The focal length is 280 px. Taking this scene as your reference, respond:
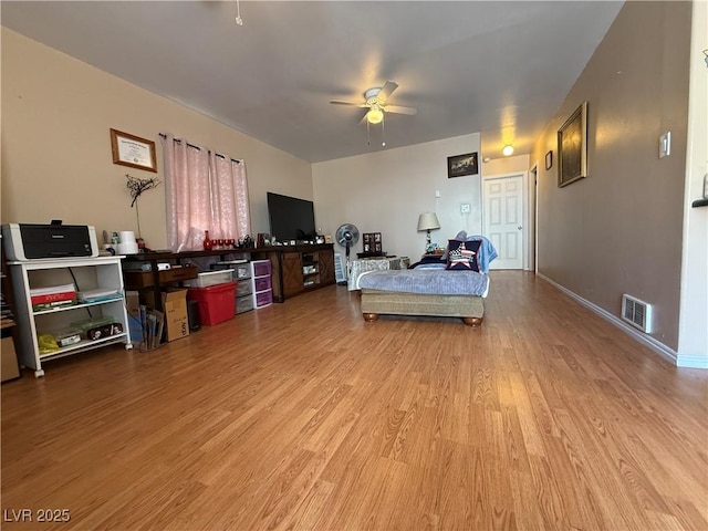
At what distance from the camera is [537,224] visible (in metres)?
5.27

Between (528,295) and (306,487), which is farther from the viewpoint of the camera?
(528,295)

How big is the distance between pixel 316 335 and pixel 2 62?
3.12m

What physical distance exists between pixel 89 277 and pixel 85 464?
2.05m

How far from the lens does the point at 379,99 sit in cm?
319

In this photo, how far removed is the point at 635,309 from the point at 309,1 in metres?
3.21

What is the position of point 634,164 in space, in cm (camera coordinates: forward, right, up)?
(206, 205, 74)

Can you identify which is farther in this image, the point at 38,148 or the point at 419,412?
the point at 38,148

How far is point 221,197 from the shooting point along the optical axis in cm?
379

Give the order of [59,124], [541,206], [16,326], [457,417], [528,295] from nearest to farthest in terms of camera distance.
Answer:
[457,417]
[16,326]
[59,124]
[528,295]
[541,206]

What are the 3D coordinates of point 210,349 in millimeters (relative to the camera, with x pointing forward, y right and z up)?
(2355, -1196, -697)

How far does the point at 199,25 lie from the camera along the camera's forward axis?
2139 mm

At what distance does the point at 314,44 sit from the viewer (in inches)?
94.3

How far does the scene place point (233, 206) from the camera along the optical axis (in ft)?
13.1

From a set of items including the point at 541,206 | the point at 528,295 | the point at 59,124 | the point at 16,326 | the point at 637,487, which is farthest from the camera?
the point at 541,206

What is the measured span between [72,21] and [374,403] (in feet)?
11.0

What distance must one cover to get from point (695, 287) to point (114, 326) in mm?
4067

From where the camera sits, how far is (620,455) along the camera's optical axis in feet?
3.37

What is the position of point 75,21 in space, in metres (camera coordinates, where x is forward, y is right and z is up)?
(2.06, -2.03, 1.78)

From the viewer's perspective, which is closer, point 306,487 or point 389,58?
point 306,487

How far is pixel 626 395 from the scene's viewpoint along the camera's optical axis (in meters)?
1.40

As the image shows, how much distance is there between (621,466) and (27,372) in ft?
11.2

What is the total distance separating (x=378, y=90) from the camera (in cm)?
311
